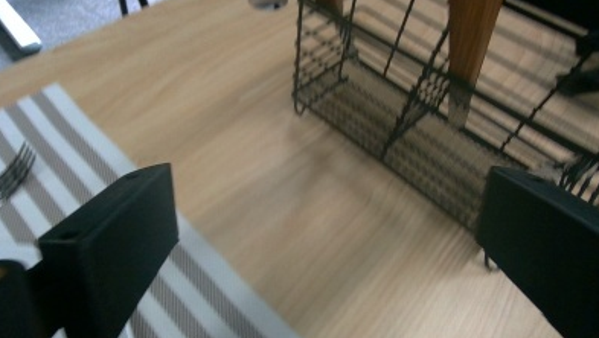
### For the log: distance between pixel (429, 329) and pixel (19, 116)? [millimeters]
377 mm

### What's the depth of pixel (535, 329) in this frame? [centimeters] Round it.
22 cm

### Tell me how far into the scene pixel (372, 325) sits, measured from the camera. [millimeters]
215 mm

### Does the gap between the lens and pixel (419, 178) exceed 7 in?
yes

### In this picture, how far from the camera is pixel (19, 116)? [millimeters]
291 mm

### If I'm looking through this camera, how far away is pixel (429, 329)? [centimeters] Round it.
22 cm

